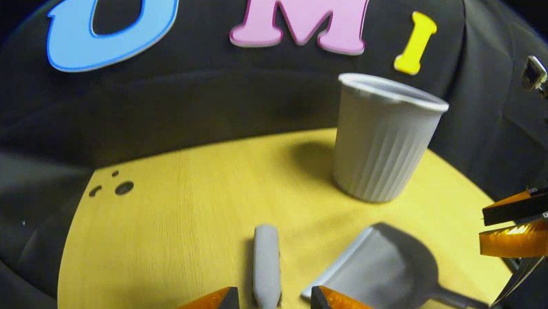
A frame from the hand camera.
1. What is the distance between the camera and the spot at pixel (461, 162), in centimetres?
62.3
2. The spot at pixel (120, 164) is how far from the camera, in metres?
0.486
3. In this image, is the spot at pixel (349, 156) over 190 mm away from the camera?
yes
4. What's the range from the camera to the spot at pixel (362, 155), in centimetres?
33.9
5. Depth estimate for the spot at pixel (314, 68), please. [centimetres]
47.8
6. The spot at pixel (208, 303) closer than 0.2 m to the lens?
yes
